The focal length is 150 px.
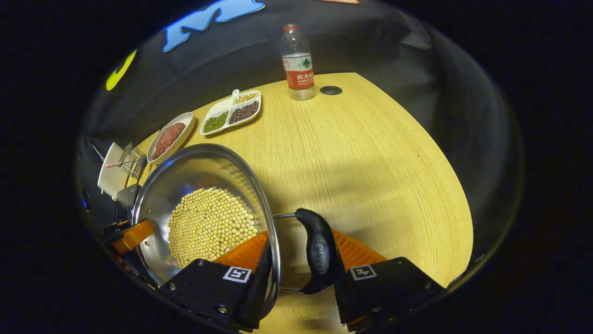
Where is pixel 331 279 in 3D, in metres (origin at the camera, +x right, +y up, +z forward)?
(0.027, -0.082, 0.088)

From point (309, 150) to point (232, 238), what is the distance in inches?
7.08

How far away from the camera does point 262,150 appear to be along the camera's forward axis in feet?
0.813

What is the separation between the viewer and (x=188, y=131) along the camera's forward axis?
1.023 ft

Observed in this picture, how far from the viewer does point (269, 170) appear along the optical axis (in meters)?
0.225

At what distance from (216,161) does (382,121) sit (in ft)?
0.980

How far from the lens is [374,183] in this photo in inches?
7.44

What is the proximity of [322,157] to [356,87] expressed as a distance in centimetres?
29.7

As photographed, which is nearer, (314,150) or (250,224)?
(250,224)

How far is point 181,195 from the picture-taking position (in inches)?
8.10

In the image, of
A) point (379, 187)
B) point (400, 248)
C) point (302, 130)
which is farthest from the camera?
point (302, 130)

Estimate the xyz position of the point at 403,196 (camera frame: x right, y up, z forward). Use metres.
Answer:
(0.152, -0.024, 0.171)

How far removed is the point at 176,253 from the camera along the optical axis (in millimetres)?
164

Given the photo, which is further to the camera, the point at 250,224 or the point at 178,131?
the point at 178,131

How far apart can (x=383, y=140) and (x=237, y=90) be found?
0.430m

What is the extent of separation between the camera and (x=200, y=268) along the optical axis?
61 mm

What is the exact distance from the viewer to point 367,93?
29.8 centimetres

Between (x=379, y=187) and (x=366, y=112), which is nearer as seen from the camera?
(x=379, y=187)

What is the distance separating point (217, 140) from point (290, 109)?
174mm

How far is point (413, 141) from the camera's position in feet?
0.693

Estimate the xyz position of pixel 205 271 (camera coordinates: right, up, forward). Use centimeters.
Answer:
(-5.1, -5.8, 6.1)

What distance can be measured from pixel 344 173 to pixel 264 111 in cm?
23.8

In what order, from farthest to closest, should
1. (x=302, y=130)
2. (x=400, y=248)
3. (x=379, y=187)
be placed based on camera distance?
(x=302, y=130), (x=379, y=187), (x=400, y=248)
